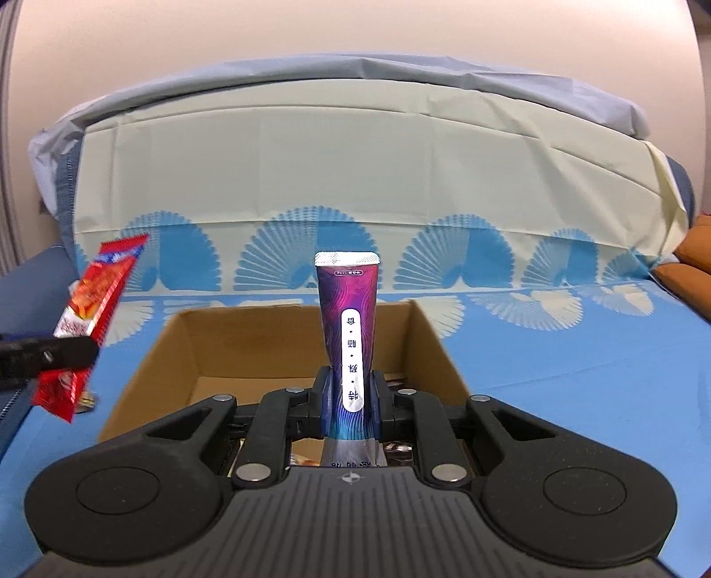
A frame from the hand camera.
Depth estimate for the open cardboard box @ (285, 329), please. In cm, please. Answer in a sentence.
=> The open cardboard box @ (285, 329) appears at a camera distance of 36.6 centimeters.
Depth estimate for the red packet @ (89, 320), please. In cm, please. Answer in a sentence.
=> The red packet @ (89, 320) appears at a camera distance of 15.6 centimeters.
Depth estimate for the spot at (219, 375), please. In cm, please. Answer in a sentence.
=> The spot at (219, 375) appears at a camera distance of 39.0 centimeters.
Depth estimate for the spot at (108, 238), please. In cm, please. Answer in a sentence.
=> The spot at (108, 238) appears at a camera distance of 51.7 centimeters.
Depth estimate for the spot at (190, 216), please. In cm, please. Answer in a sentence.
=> The spot at (190, 216) appears at a camera distance of 54.2 centimeters.
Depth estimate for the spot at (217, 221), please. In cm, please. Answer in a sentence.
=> The spot at (217, 221) appears at a camera distance of 55.2 centimeters.
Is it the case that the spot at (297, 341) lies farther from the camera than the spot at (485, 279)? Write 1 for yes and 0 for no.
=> 0
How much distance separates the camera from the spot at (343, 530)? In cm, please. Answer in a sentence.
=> The estimated depth of the spot at (343, 530) from the camera is 4.2 centimeters.
